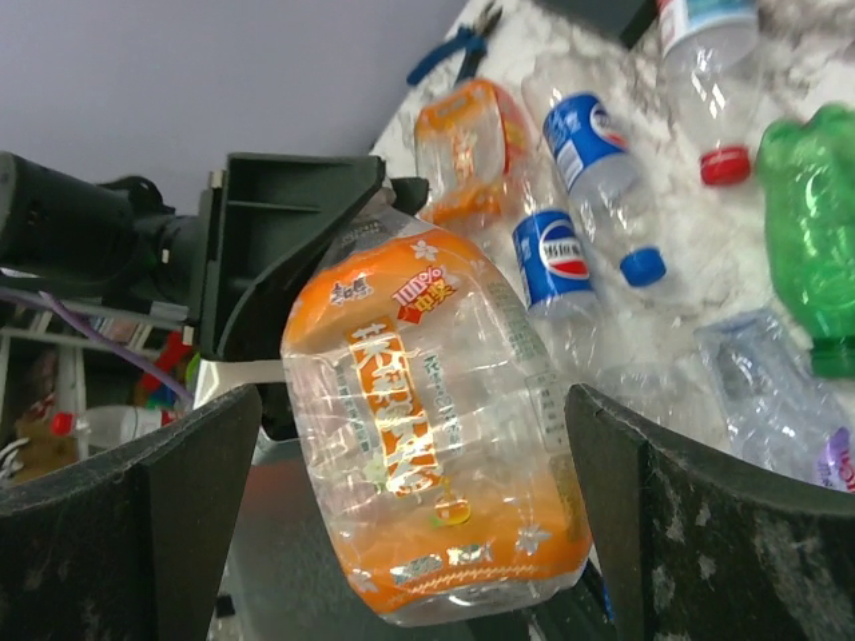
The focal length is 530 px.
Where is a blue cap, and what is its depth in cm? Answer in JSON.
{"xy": [643, 267], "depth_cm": 38.4}
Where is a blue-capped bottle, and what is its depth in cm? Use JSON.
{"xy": [607, 186], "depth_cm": 41.3}
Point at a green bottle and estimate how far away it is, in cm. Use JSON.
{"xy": [806, 160], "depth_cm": 30.4}
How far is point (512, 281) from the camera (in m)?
0.517
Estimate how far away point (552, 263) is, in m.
0.422
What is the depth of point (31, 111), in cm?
56.8
